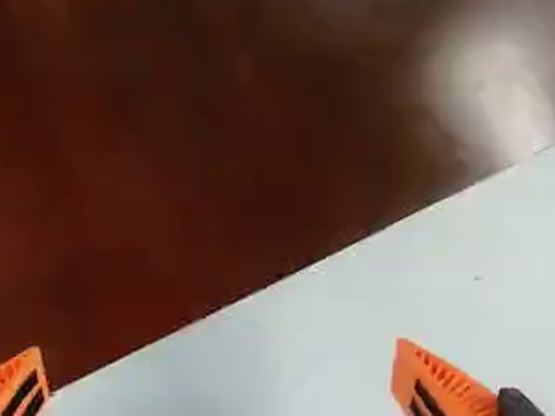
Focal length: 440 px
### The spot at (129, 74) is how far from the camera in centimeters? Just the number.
29.4

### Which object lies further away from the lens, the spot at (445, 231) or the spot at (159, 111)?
spot at (445, 231)

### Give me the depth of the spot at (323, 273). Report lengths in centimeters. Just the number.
101.6

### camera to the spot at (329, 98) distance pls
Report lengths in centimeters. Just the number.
31.9

